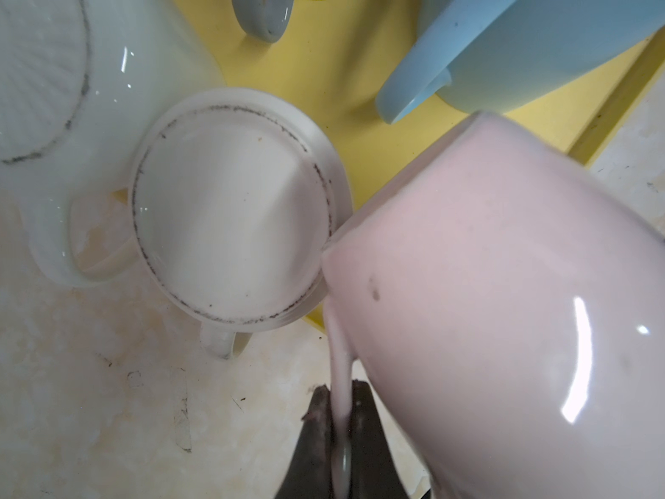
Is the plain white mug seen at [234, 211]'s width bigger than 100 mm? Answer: Nope
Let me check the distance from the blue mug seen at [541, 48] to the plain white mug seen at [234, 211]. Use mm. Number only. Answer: 115
